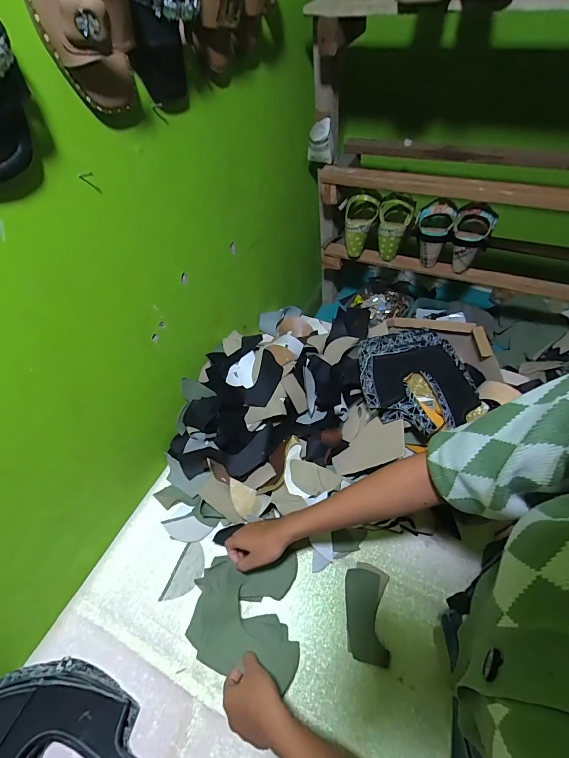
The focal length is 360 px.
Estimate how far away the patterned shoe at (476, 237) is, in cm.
80.3
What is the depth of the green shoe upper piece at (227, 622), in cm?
56.2
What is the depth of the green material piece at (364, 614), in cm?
55.6
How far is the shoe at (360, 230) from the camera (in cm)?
88.8
